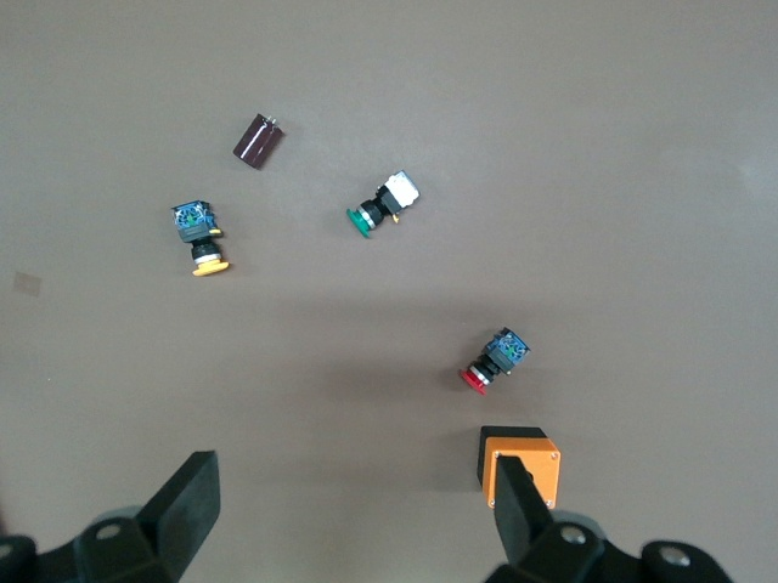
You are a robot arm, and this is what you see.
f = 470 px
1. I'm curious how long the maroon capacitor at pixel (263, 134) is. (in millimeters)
54 millimeters or so.
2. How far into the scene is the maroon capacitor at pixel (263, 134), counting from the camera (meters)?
Close to 0.50 meters.
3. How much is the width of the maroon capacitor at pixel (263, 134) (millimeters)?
Around 32 millimeters, I'd say.
